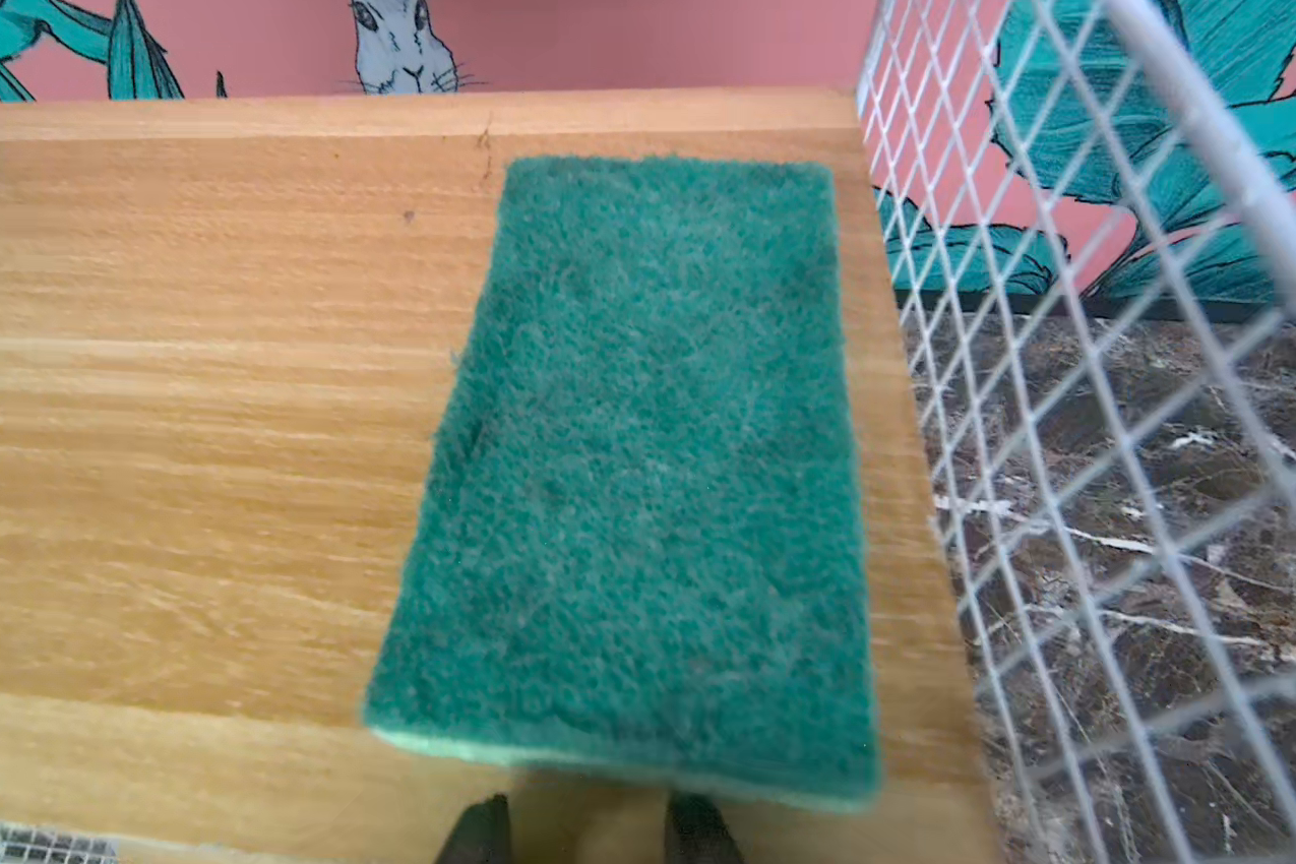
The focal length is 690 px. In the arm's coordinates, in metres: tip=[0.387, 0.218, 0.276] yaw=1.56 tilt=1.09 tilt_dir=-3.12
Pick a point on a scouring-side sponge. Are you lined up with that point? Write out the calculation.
Scouring-side sponge: pixel (643, 470)
Where the gripper would land if it went straight down: (577, 844)
Offset right in the image ≈ 0.013 m
Offset up in the image ≈ 0.046 m
Image right, in the arm's axes = (cos(yaw), sin(yaw)) = (cos(1.56), sin(1.56)) = (0.011, 1.000)
Image up, in the arm's axes = (-sin(yaw), cos(yaw)) = (-1.000, 0.011)
Move = offset right × image right + offset up × image up = 0.013 × (0.011, 1.000) + 0.046 × (-1.000, 0.011) = (-0.046, 0.014) m
Goal = tip + move = (0.387, 0.218) + (-0.046, 0.014) = (0.341, 0.232) m
Distance to move = √((-0.046)² + 0.014²) = 0.048 m
Lined up (within 0.02 m)? 0.048 ≥ 0.02, so no
